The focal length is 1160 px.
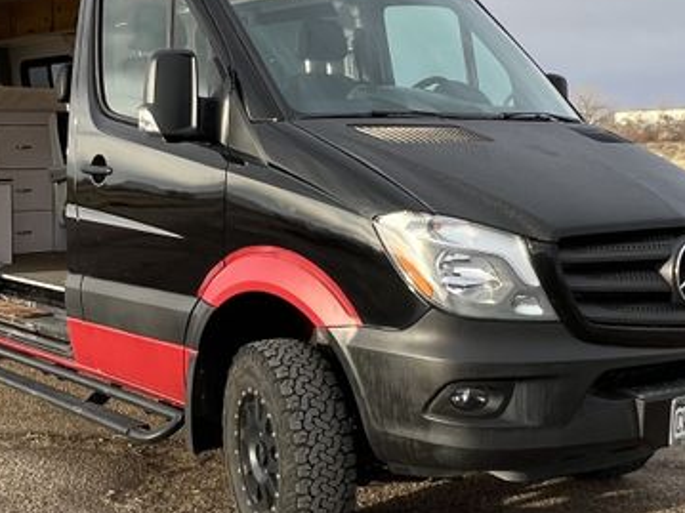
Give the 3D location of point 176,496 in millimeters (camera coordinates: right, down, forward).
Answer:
(-716, 1033, 4977)

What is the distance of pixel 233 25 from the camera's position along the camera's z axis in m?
4.47

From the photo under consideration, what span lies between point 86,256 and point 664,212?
2442mm

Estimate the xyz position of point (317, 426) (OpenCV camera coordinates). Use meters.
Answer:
(-0.09, 0.57, 3.91)

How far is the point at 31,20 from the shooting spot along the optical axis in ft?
28.2

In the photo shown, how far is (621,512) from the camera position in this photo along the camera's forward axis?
4870mm

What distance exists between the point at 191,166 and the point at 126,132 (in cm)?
54

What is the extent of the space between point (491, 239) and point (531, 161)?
0.58 m

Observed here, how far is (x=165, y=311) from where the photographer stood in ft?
15.1

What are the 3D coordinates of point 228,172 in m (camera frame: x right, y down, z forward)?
(-0.43, -0.31, 4.28)

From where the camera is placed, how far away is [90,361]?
204 inches

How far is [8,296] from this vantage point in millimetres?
7035

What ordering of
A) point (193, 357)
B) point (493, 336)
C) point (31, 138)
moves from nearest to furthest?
point (493, 336) → point (193, 357) → point (31, 138)

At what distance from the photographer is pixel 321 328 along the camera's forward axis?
3927 mm

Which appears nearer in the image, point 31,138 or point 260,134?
point 260,134

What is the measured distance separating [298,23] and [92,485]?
2.21 meters

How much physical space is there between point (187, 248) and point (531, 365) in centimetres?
147

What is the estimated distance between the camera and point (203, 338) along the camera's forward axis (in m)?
4.42

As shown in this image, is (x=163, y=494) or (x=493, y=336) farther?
(x=163, y=494)

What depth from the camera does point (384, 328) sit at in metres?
3.78

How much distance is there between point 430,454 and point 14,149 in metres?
5.33

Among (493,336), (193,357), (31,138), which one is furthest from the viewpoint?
(31,138)

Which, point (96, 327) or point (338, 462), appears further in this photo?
point (96, 327)
